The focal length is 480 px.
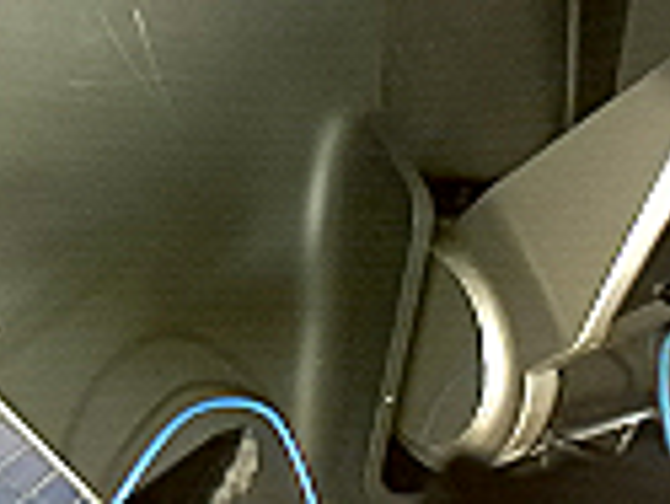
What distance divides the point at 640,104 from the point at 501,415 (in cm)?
12.8

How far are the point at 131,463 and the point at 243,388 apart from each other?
60 millimetres

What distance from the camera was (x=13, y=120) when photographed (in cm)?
16.7

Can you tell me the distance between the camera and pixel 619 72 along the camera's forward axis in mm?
359

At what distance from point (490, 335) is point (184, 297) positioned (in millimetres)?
132

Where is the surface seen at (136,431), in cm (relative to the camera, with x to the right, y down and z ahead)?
(-8.9, 8.1, 20.8)

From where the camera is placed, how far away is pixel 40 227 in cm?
17.6

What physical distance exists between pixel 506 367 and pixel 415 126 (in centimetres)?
16.5

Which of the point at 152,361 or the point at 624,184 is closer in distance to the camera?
the point at 624,184

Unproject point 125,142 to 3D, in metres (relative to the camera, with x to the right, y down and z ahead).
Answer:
(-0.084, -0.044, 0.188)

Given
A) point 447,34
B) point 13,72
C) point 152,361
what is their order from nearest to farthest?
point 13,72, point 152,361, point 447,34

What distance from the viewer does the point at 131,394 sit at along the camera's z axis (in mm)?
204

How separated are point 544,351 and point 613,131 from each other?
8.4 centimetres

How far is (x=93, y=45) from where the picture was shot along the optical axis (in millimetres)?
178

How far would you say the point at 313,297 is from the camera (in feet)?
0.79

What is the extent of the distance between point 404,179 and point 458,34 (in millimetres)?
152

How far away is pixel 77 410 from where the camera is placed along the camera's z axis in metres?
0.19

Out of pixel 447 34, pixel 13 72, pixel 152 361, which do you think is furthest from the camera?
pixel 447 34

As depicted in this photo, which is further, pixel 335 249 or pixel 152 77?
pixel 335 249

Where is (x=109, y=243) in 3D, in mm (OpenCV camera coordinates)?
(-92, -3, 190)

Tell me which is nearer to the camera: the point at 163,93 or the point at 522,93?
the point at 163,93

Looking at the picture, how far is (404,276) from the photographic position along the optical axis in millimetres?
223

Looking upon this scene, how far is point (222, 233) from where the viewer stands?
0.21 metres
